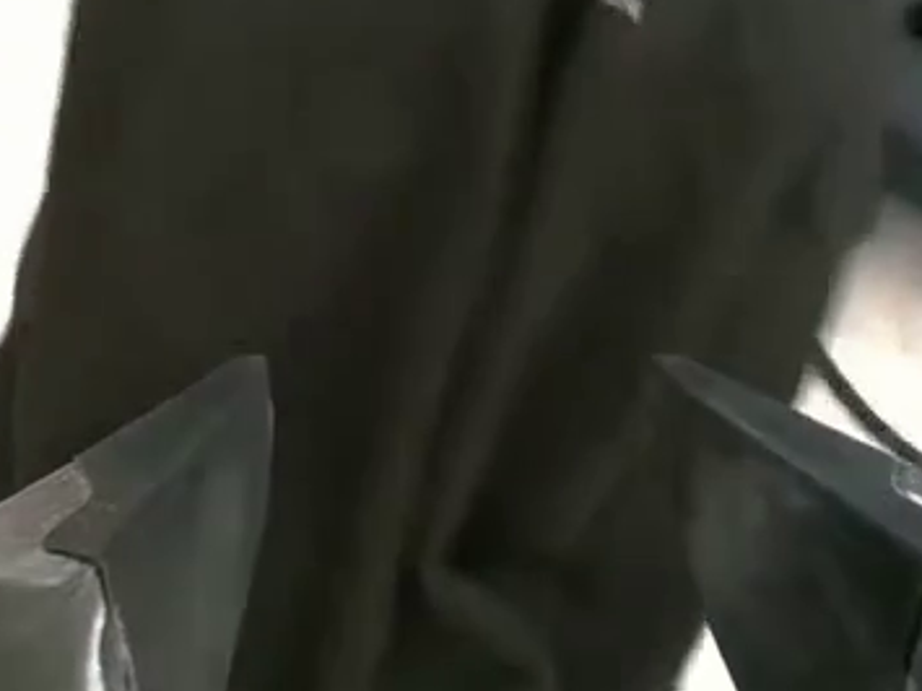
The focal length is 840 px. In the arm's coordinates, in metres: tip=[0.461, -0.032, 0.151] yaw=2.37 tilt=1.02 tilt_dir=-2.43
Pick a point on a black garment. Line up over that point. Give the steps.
Black garment: at (450, 175)
Going straight down, the gripper lands at: (363, 623)
Gap right in the image ≈ 0.014 m
Gap up in the image ≈ 0.089 m
Image right, in the arm's axes = (cos(yaw), sin(yaw)) = (cos(2.37), sin(2.37)) = (-0.717, 0.697)
Image up, in the arm's axes = (-sin(yaw), cos(yaw)) = (-0.697, -0.717)
Move = gap right * image right + gap up * image up = 0.014 * (-0.717, 0.697) + 0.089 * (-0.697, -0.717) = (-0.072, -0.054) m
New position = tip + move = (0.461, -0.032) + (-0.072, -0.054) = (0.389, -0.086) m
Length of the move = sqrt((-0.072)^2 + (-0.054)^2) = 0.090 m
Lined up before the move (within 0.02 m)? 0.090 >= 0.02, so no
